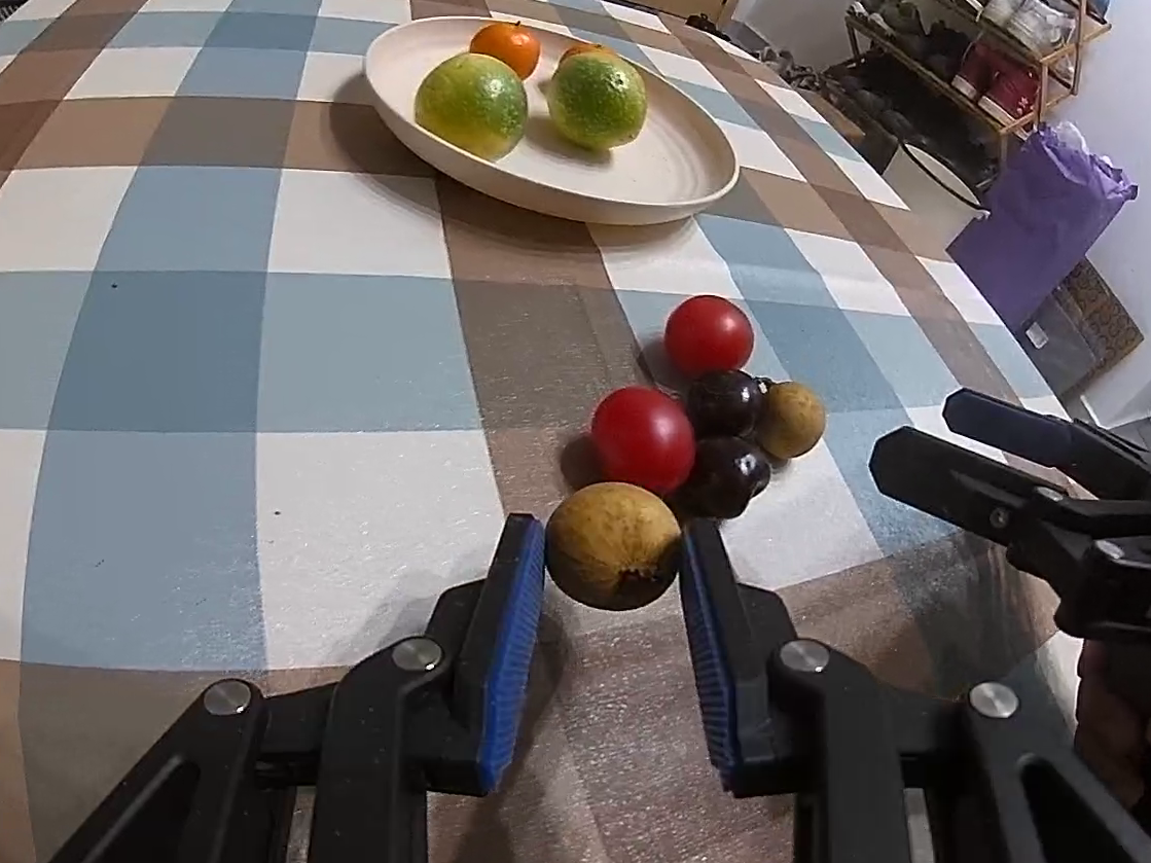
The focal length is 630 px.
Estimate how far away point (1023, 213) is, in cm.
118.7
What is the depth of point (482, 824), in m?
0.110
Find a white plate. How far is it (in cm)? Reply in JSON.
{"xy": [677, 170], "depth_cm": 33.3}
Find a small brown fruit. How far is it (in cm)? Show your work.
Pixel: (614, 536)
Edge pixels: (609, 608), (615, 483)
Span in the image = √((615 - 609)² + (608 - 483)²) = 125 px
True span ≈ 2.6 cm
Distance from the camera = focal length × true span / span in the image = 630 × 2.6 / 125 = 13.1 cm
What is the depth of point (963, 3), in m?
1.227
